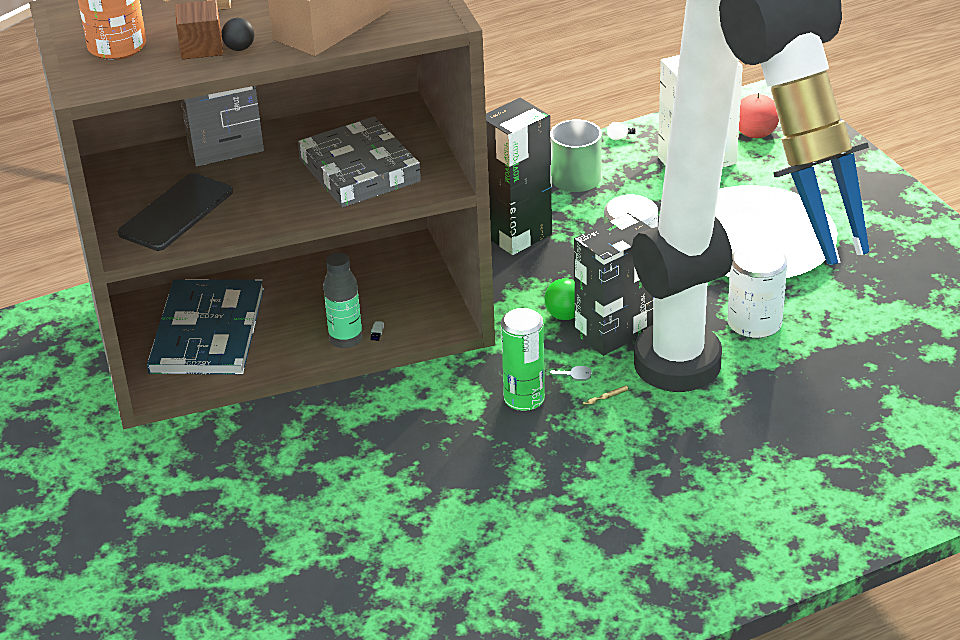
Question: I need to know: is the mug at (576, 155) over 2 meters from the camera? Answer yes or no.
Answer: yes

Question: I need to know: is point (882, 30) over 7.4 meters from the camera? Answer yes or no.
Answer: no

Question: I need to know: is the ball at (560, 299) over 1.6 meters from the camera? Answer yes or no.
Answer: yes

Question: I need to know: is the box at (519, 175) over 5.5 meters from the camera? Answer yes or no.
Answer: no

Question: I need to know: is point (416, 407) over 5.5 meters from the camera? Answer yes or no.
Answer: no

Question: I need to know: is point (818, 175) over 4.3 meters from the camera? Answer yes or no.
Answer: no

